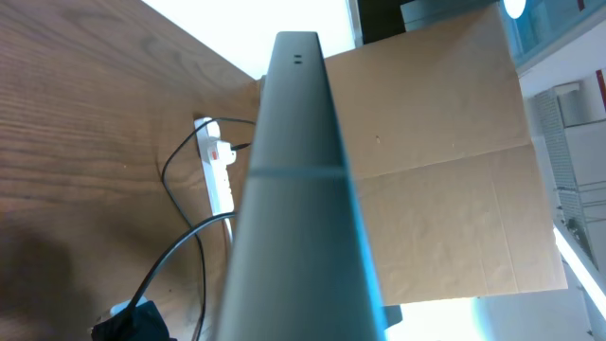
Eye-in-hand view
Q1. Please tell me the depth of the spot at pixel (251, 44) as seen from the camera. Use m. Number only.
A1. 0.833

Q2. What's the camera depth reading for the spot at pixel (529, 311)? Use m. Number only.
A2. 3.006

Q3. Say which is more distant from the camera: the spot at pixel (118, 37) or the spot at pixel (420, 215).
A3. spot at pixel (420, 215)

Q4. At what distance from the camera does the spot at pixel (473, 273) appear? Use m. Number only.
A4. 0.872

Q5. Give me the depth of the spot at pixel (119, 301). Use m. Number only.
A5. 0.390

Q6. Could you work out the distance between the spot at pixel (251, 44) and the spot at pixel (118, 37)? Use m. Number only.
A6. 0.401

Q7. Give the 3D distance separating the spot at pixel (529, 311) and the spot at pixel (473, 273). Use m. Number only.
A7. 2.957

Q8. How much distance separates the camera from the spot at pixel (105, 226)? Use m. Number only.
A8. 0.393

